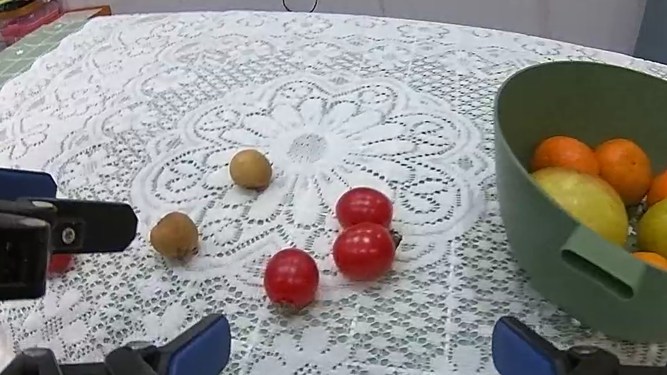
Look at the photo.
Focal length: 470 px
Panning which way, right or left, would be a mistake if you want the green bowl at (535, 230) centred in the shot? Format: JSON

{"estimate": "left"}

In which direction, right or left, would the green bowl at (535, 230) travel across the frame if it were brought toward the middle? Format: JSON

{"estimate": "left"}

